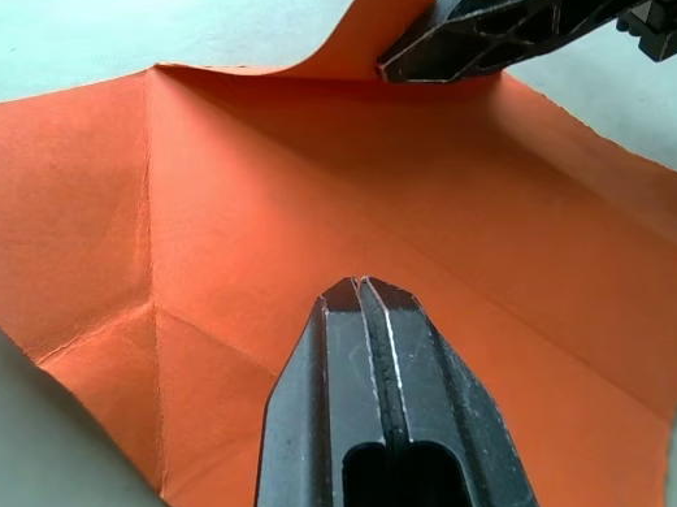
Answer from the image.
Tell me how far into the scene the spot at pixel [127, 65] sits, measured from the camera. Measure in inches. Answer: 4.9in
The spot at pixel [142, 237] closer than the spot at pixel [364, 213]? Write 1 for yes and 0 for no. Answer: 1
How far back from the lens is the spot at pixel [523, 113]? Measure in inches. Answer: 6.0in
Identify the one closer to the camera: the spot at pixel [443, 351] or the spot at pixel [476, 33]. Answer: the spot at pixel [443, 351]
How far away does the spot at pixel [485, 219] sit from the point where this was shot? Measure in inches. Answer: 4.9in
